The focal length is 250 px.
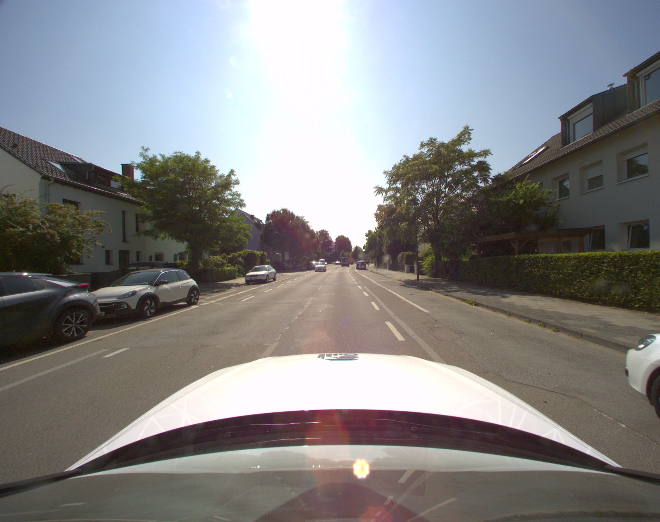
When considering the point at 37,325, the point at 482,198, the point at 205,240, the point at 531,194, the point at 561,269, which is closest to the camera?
the point at 37,325

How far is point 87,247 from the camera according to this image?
10022 mm

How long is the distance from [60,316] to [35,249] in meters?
6.87

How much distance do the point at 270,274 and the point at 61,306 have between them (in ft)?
50.4

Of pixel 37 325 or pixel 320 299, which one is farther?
pixel 320 299

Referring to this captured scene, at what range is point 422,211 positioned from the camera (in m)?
17.4

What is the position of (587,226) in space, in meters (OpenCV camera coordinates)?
(12.50, -1.59, 12.21)

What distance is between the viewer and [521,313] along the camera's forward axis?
21.1ft

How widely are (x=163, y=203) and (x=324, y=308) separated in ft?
52.7

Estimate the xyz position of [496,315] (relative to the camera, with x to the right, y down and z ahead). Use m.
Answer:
(4.47, 1.51, 6.81)

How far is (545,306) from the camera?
7124 mm

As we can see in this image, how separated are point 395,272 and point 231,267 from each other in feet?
61.2

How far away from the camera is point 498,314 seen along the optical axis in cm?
690

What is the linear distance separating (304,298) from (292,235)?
39.8m

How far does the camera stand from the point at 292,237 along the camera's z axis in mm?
49253

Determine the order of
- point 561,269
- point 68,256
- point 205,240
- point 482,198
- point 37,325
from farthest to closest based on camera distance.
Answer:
point 205,240, point 482,198, point 68,256, point 561,269, point 37,325

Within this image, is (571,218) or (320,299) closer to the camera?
(320,299)

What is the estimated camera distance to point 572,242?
36.8 ft

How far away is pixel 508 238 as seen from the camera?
1137 cm

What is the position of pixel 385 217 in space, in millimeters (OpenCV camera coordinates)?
(3831, -3108, 18609)

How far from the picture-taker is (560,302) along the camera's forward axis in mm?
7706

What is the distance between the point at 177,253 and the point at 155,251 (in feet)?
9.09

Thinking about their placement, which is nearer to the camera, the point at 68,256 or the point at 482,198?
the point at 68,256
